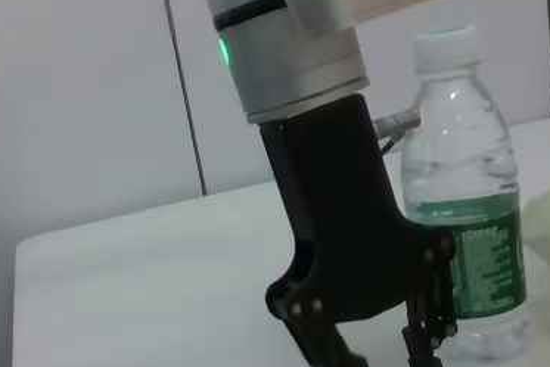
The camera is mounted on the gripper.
Question: How wide is the white cap @ (444, 49), for grasping purposes? Report lengths in cm. Round it.
Answer: 2 cm.

Question: The length of the white cap @ (444, 49) is what?
1: 3 cm
2: 6 cm
3: 23 cm
4: 12 cm
Answer: 1

Question: Estimate depth: the bottle.
1: 81 cm
2: 45 cm
Answer: 2

